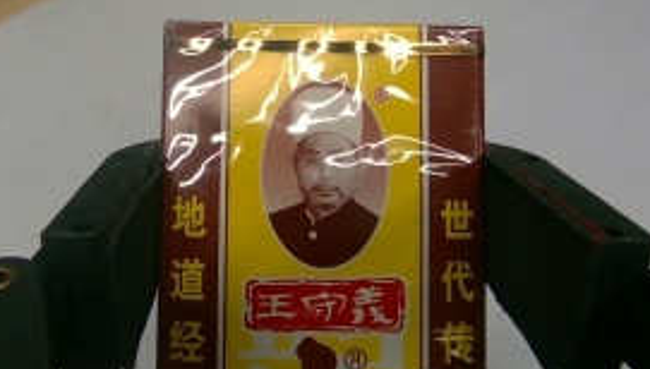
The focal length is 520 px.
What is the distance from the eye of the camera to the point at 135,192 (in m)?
0.077

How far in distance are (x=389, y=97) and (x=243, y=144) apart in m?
0.027

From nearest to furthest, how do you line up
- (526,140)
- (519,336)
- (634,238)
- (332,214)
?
(634,238), (332,214), (519,336), (526,140)

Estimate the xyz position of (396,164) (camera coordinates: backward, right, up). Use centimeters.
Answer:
(-9.2, 1.2, 0.4)

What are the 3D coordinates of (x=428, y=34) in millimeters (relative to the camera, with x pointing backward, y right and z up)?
(-93, 18, 27)

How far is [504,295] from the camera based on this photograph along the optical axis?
0.090 m

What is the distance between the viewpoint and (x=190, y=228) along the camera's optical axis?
88 mm

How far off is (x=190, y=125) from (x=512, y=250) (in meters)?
0.057

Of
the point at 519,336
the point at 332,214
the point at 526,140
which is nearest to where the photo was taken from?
the point at 332,214

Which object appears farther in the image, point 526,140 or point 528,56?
point 528,56

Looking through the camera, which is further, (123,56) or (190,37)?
(123,56)

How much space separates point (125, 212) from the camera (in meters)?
0.071

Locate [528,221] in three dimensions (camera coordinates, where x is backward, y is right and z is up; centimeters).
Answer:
(-8.3, 3.1, -0.5)

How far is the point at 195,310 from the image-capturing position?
0.286 ft

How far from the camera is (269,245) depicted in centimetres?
8.9

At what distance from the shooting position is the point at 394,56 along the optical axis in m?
0.092

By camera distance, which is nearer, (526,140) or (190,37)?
(190,37)

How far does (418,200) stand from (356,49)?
29 millimetres

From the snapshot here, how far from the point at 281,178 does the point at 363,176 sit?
0.014 meters

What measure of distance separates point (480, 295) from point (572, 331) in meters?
0.019

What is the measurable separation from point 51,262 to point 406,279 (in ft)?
0.184

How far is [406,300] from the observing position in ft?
0.299

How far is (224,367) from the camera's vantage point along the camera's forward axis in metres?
0.087
